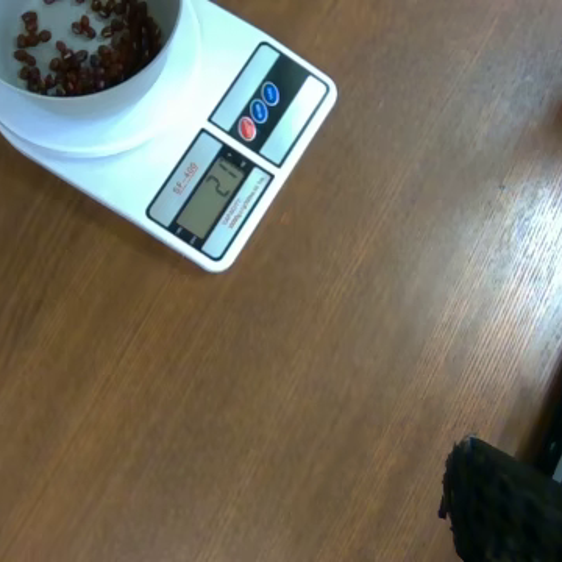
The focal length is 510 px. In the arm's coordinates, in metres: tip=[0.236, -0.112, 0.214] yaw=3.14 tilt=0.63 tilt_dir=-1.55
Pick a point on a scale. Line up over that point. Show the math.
Scale: at (233, 174)
Spot straight below the gripper: (222, 398)
Gap right in the image ≈ 0.006 m
Gap up in the image ≈ 0.140 m
Image right, in the arm's axes = (cos(yaw), sin(yaw)) = (cos(3.14), sin(3.14)) = (-1.000, 0.002)
Image up, in the arm's axes = (-sin(yaw), cos(yaw)) = (-0.002, -1.000)
Move = gap right × image right + gap up × image up = 0.006 × (-1.000, 0.002) + 0.140 × (-0.002, -1.000) = (-0.006, -0.140) m
Target = tip + move = (0.236, -0.112) + (-0.006, -0.140) = (0.230, -0.252) m
Distance to move = √((-0.006)² + (-0.140)²) = 0.140 m
Lined up to begin with (within 0.02 m)? 0.140 ≥ 0.02, so no
